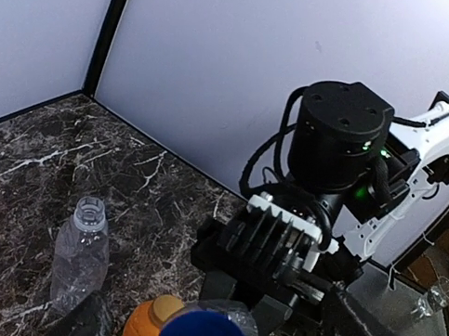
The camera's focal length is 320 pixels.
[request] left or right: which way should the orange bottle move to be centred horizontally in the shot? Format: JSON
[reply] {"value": "right"}
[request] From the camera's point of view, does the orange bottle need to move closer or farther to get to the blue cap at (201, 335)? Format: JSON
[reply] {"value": "closer"}
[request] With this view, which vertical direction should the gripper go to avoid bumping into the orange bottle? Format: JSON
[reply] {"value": "up"}
